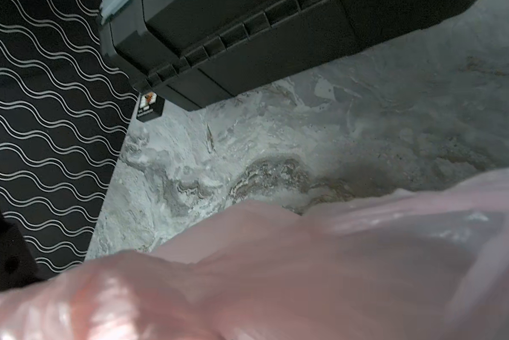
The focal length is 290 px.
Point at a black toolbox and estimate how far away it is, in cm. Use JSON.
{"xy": [251, 13], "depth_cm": 28.0}
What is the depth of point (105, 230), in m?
0.61
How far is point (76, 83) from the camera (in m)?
0.63
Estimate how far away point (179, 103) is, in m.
0.47
